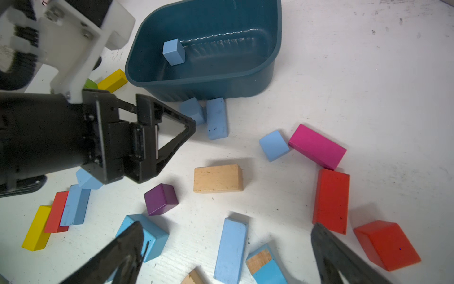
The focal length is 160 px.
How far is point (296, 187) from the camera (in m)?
0.203
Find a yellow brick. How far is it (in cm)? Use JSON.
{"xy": [111, 84], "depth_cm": 33.7}
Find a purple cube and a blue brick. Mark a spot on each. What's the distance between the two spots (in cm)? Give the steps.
Purple cube: at (161, 200), depth ≈ 21.0 cm
Blue brick: at (275, 147), depth ≈ 21.2 cm
Offset in the image plane ≈ 16.4 cm
Depth offset = 21.2 - 21.0 = 0.2 cm
Straight-line distance = √(offset in the image plane² + depth offset²) = √(16.4² + 0.2²) = 16.4 cm
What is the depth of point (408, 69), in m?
0.217
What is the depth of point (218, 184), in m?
0.199
